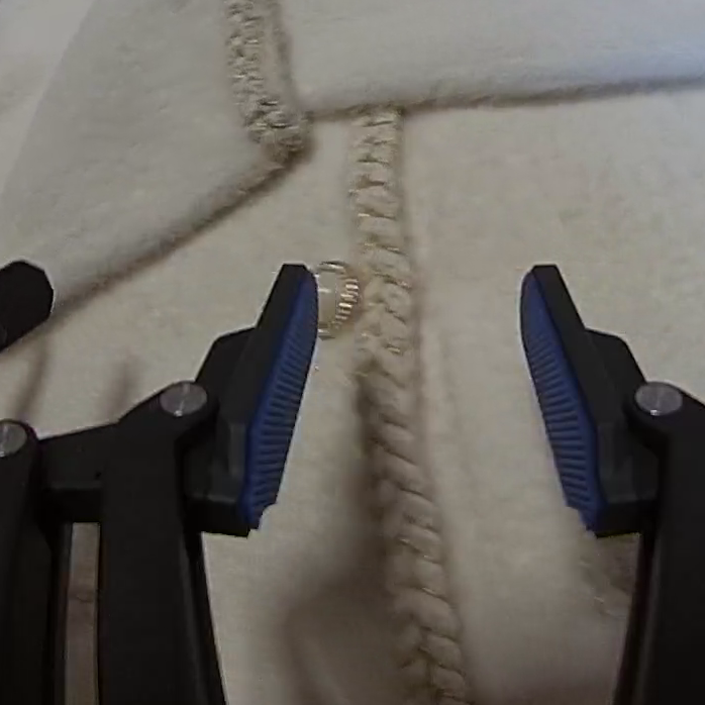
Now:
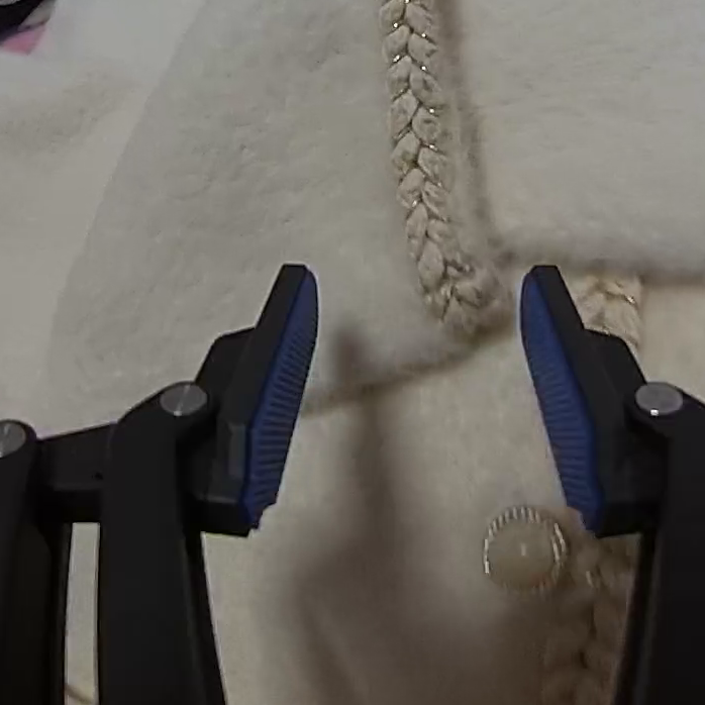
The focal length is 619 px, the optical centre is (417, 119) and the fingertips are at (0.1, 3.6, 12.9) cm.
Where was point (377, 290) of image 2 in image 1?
[217, 137]
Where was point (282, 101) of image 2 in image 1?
[156, 33]
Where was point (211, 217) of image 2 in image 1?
[109, 115]
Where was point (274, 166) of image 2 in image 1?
[152, 74]
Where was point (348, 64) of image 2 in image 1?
[200, 3]
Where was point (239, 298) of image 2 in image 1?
[130, 166]
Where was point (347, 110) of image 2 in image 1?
[199, 31]
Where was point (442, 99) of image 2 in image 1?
[260, 14]
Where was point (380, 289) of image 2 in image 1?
[219, 136]
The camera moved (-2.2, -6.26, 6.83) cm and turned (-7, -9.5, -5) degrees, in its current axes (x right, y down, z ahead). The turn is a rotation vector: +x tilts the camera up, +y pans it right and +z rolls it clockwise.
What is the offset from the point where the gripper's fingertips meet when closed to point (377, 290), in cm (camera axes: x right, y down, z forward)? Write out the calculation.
Same point in image 1: (217, 137)
Lens distortion: small
Corrected for the turn = (217, 137) rotated by (7, 9.5, 5) degrees = (327, 49)
Disparity in y = 49 - 290 = -241 px
Pixels from centre = 49 - 119 = -70 px
Depth = (focal length × move down - pixels from centre × move ahead) / disparity = (619 × (-6.26) - (-70) × 6.83) / (-241) = (-3874.94 - (-478.1)) / (-241) = -3396.84 / (-241) = 14.1 cm
Right of the camera = (x - centre x) × depth / focal length = (377 - 417) × 14.1 / 619 = -0.9 cm
Down from the camera = (y - centre y) × depth / focal length = (290 - 119) × 14.1 / 619 = 3.9 cm
From the fingertips = (right, down, depth) - fingertips = (-0.9, 3.9, 14.1) - (0.1, 3.6, 12.9) = (-1.0, 0.3, 1.2) cm
Between the fingers? maybe
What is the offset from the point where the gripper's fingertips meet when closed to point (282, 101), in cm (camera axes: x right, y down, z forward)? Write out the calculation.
Same point in image 1: (156, 33)
Lens distortion: large, but it has little effect on this depth
Corrected for the turn = (156, 33) rotated by (7, 9.5, 5) degrees = (276, -57)
Disparity in y = -57 - 101 = -158 px
Pixels from centre = -57 - 119 = -176 px
Depth = (focal length × move down - pixels from centre × move ahead) / disparity = (619 × (-6.26) - (-176) × 6.83) / (-158) = (-3874.94 - (-1202.08)) / (-158) = -2672.86 / (-158) = 16.9 cm
Right of the camera = (x - centre x) × depth / focal length = (282 - 417) × 16.9 / 619 = -3.7 cm
Down from the camera = (y - centre y) × depth / focal length = (101 - 119) × 16.9 / 619 = -0.5 cm
From the fingertips = (right, down, depth) - fingertips = (-3.7, -0.5, 16.9) - (0.1, 3.6, 12.9) = (-3.8, -4.1, 4.0) cm
Between the fingers? no
